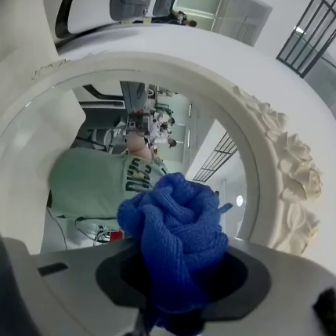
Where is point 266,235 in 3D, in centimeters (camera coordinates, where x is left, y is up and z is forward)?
(-8.7, -6.1, 7.6)

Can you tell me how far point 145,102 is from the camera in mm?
1064

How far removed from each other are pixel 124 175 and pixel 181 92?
0.505 metres

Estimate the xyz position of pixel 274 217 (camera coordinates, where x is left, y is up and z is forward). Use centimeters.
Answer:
(-9.9, -4.6, 8.0)

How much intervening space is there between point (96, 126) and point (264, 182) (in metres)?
1.270

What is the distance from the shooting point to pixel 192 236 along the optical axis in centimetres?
6.6

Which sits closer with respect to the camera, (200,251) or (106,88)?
(200,251)

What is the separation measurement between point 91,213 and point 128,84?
80.9 cm

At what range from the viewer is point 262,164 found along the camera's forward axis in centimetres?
12.2

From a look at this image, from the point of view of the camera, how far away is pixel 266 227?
8.2 cm

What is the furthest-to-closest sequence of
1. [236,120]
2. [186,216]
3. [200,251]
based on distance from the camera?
1. [236,120]
2. [186,216]
3. [200,251]

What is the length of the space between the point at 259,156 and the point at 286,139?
50 mm

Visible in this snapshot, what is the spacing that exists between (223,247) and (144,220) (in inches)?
2.25

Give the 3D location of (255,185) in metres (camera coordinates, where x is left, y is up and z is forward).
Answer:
(-0.115, -0.022, 0.131)

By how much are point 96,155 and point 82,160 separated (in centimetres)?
8.7

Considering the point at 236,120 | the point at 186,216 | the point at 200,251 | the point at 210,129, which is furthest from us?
the point at 210,129

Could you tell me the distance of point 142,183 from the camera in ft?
2.114

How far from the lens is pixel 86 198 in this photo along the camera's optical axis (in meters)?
0.547

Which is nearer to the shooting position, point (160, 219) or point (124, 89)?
point (160, 219)

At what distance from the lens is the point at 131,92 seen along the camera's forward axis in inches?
30.18

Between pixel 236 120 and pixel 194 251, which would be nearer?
pixel 194 251

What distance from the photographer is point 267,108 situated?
0.141 meters

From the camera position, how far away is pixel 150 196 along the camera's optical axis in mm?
97
